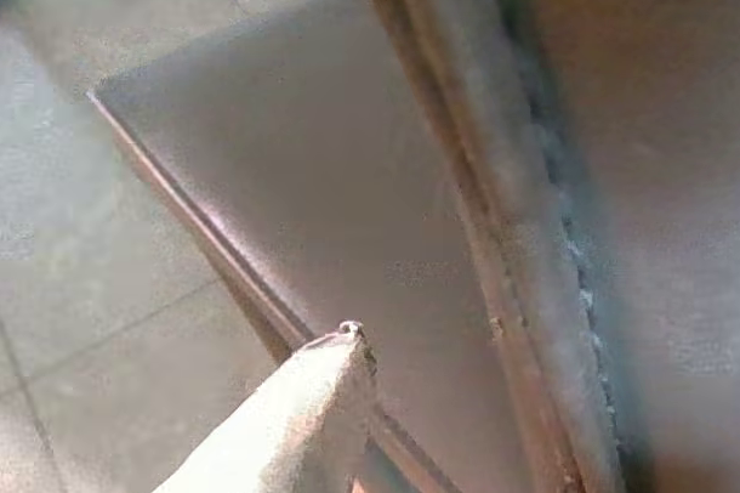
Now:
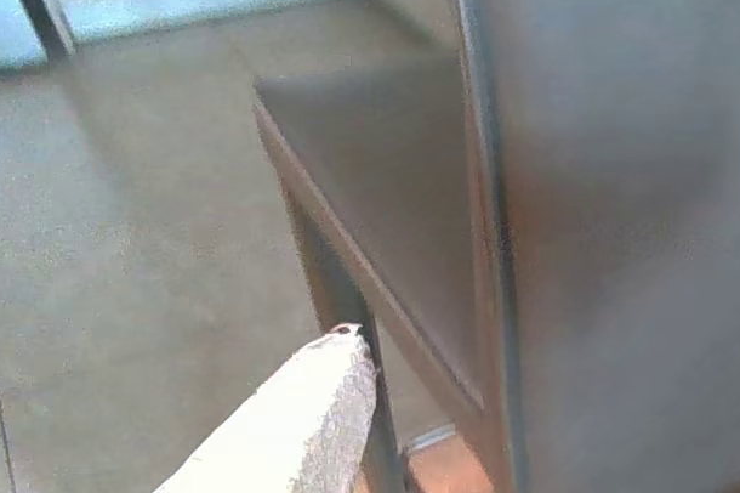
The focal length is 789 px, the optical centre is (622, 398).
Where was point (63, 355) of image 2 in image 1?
[79, 325]
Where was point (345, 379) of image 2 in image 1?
on the gripper
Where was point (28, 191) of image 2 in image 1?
[7, 151]
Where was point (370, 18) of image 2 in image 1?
out of view
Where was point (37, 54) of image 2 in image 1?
out of view
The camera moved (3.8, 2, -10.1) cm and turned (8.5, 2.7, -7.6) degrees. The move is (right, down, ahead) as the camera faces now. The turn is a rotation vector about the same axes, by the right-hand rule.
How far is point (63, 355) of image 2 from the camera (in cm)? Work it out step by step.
Same point in image 1: (79, 325)
Lens distortion: too large to triangulate
Depth ≈ 111.7 cm
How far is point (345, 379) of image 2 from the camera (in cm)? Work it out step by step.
Same point in image 1: it moves with the camera, so can't triangulate
Depth ≈ 12.4 cm
